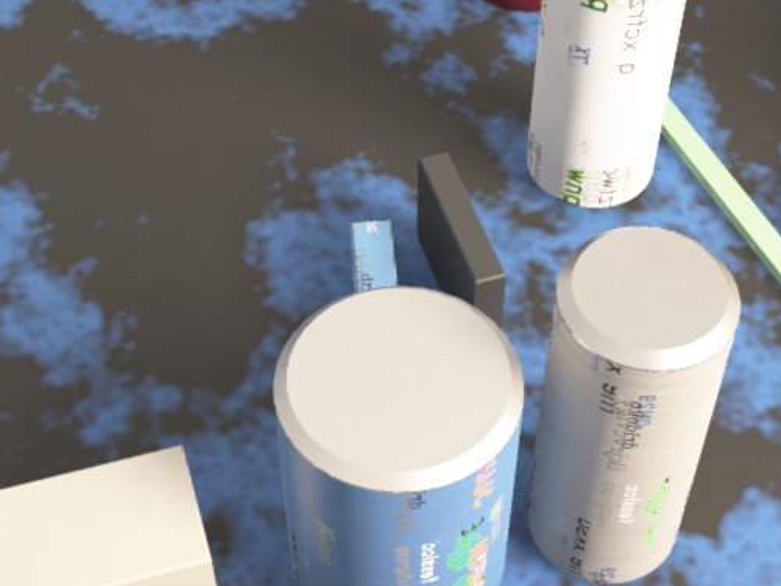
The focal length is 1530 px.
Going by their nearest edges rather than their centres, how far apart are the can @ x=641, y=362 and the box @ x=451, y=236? 6 centimeters
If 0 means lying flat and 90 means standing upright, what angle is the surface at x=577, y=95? 90°
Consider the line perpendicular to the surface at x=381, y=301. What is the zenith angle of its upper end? 0°
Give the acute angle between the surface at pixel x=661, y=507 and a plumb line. 0°
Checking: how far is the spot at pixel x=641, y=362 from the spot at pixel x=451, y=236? 16 centimeters
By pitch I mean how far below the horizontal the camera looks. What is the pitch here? 52°
